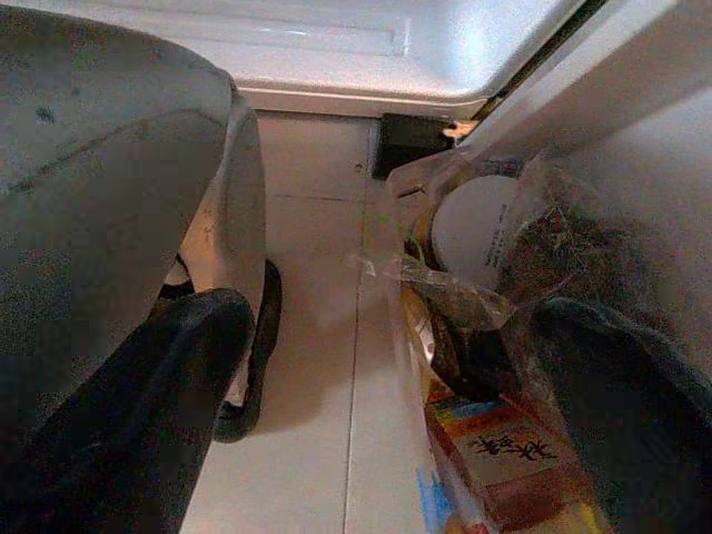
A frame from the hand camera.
If you measured from the camera, would the spot at pixel (x=47, y=207) or the spot at pixel (x=461, y=38) be closer? Answer in JSON.

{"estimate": "spot at pixel (x=47, y=207)"}

Would you say the spot at pixel (x=324, y=199) lies more than 0.9 m from where the camera is? Answer in JSON.

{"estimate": false}

The spot at pixel (x=654, y=117) or the spot at pixel (x=309, y=302): which one is farther away from the camera? Answer in JSON.

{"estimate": "spot at pixel (x=309, y=302)"}

What's the camera depth reading for the spot at pixel (x=323, y=293), in metres? Answer in JSON.

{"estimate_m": 0.549}

Camera-to-spot at pixel (x=29, y=88) range, in metres? Answer in JSON.

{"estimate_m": 0.092}

Distance between the spot at pixel (x=47, y=207) and the spot at pixel (x=461, y=38) please
Measure in metres. Answer in JSON.

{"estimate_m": 0.365}

